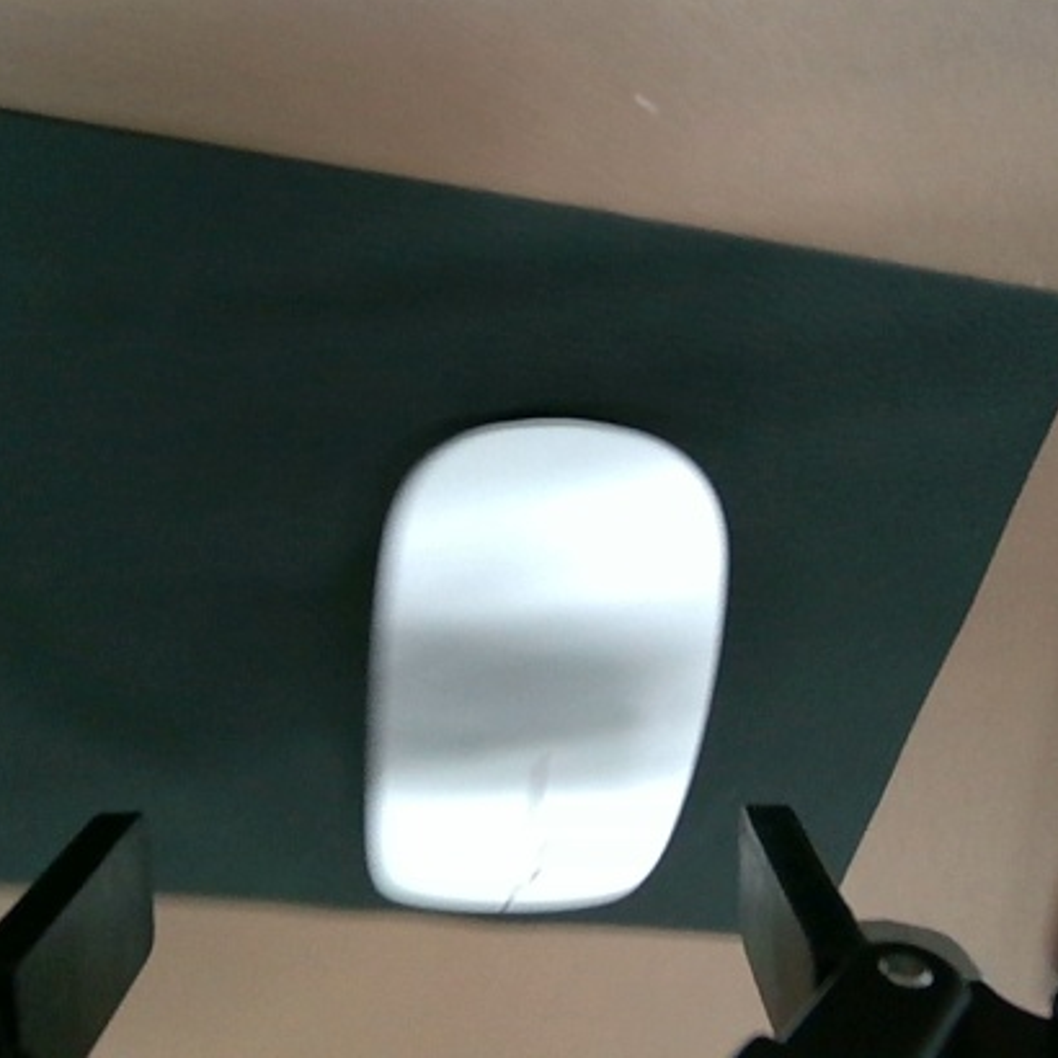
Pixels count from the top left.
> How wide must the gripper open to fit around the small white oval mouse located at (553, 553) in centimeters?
6.0 centimeters.
